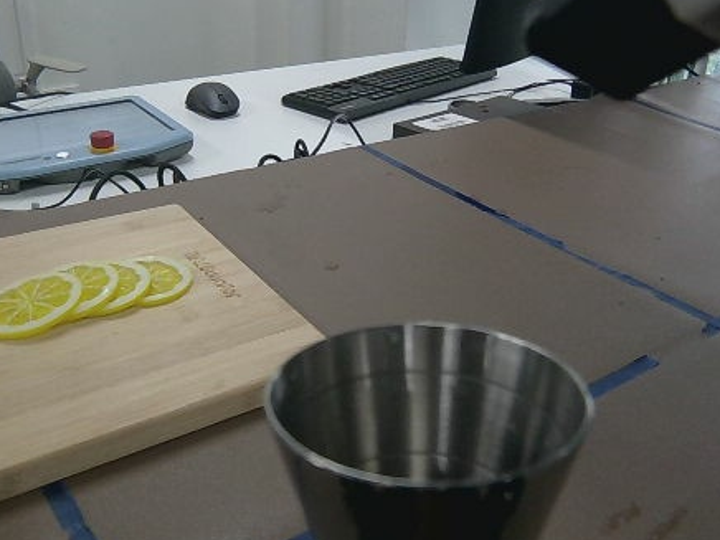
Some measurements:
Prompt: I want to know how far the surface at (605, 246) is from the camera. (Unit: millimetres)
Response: 597 mm

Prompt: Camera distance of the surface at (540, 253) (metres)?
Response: 0.584 m

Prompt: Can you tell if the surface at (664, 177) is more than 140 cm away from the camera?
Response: no

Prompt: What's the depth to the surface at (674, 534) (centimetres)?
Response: 34.2 cm

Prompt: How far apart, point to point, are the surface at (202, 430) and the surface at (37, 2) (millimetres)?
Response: 2294 mm

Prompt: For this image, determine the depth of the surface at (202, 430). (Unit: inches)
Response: 15.4 in

